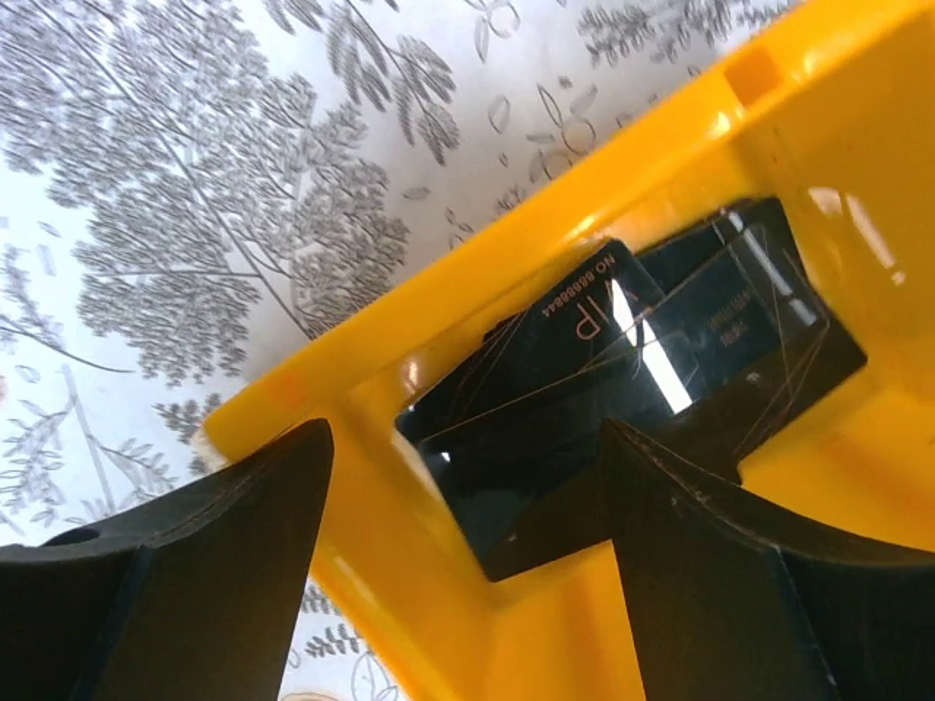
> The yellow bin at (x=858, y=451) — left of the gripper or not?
No.
